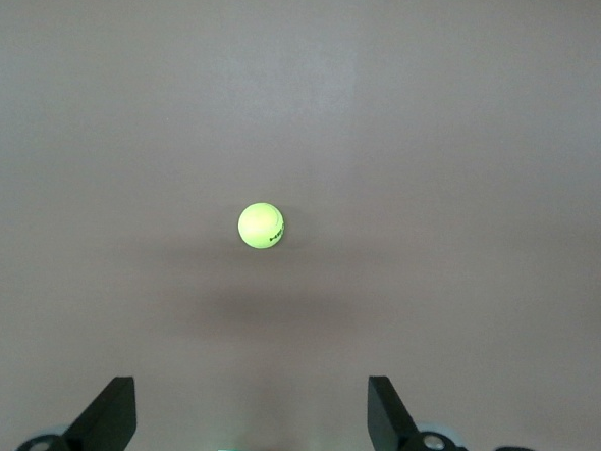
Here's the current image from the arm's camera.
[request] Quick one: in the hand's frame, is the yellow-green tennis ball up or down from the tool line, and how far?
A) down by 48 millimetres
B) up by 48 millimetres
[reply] B)
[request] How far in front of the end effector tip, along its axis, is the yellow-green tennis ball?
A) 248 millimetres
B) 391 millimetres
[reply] B)
